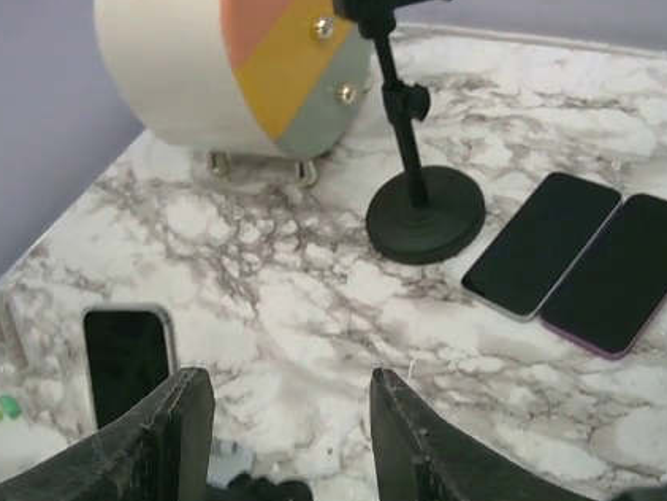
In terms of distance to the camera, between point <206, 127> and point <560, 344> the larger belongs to point <206, 127>.
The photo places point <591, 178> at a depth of 0.564 m.
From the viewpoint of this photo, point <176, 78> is 0.575 m away.
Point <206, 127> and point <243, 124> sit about 0.055 m from each other.
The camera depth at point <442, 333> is 0.514 m.
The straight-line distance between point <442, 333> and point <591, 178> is 0.199 m.
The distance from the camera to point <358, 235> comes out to 0.612 m.
